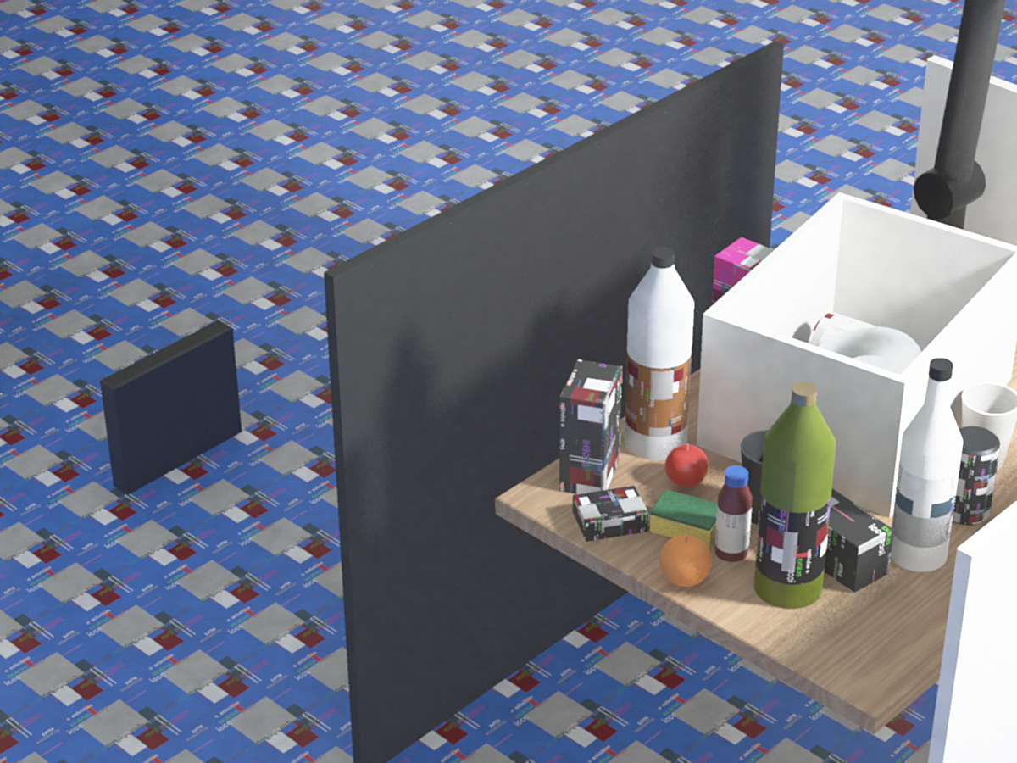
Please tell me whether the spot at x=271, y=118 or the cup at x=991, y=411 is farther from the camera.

The spot at x=271, y=118

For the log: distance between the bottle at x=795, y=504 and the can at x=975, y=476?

Around 0.32 metres

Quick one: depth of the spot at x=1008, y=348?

Around 3.24 metres

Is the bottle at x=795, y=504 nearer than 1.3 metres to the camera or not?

No

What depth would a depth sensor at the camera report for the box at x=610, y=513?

Around 2.98 metres

